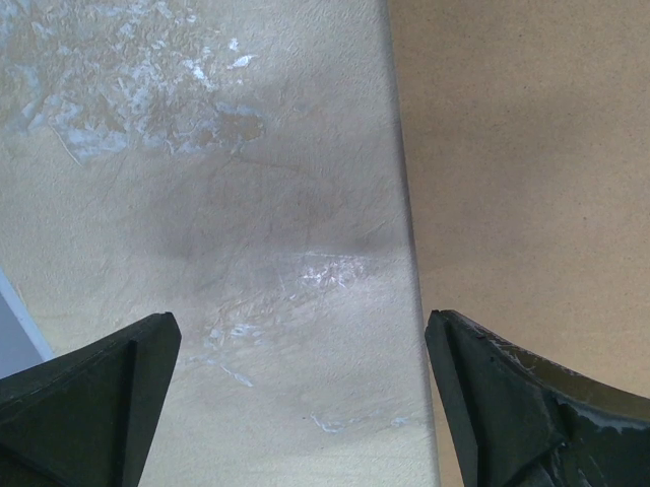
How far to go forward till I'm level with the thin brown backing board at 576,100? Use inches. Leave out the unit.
2.2
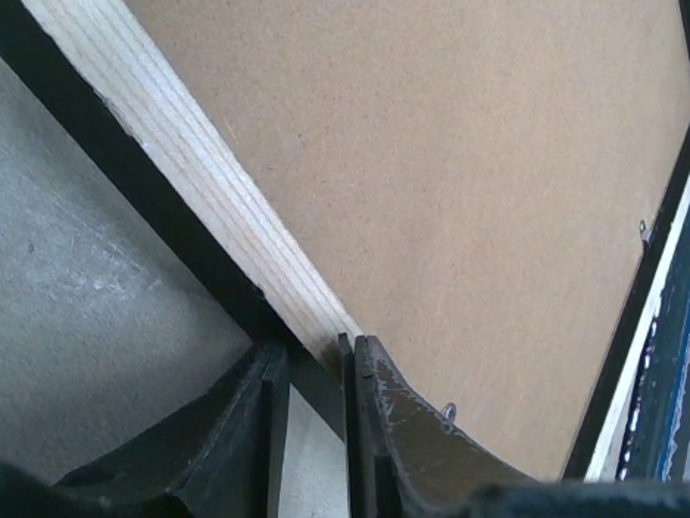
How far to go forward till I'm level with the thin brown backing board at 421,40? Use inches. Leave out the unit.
3.4
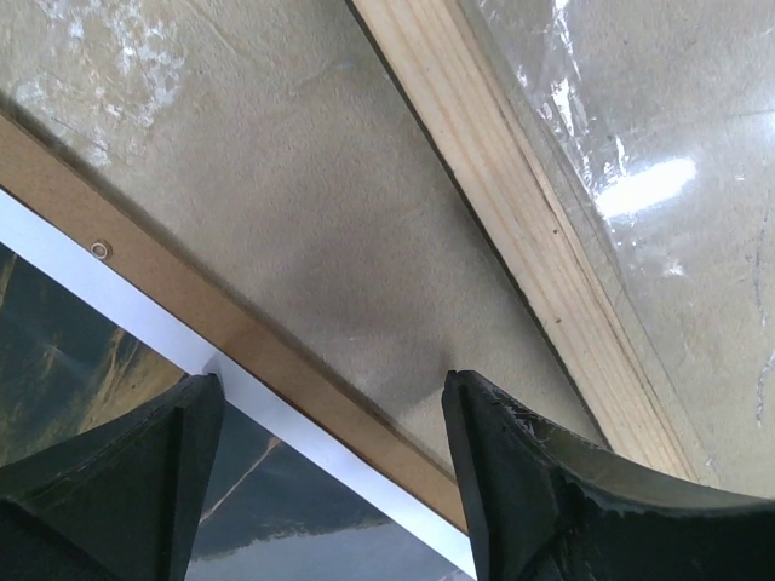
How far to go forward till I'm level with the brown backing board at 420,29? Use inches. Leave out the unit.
1.0
